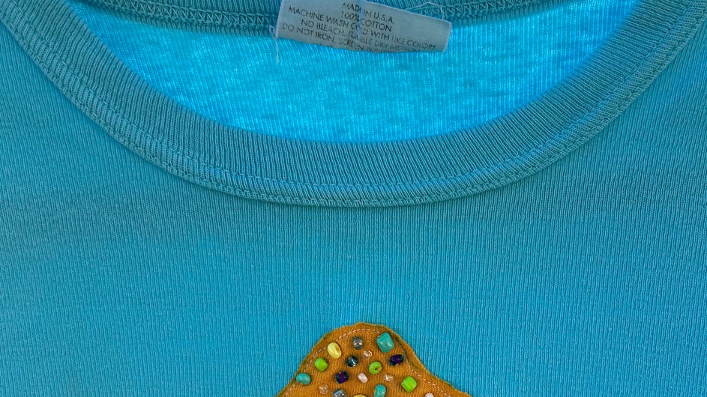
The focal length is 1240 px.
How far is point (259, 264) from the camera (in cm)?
33.7
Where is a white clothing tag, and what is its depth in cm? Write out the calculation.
Location: (354, 21)
Edges: (280, 8), (449, 38)
Apparent size = √((449 - 280)² + (38 - 8)²) = 172 px
Real size ≈ 5.4 cm
Distance = focal length · real size / apparent size = 1240 · 5.4 / 172 = 38.9 cm
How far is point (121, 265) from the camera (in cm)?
33.8
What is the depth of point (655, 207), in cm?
33.0
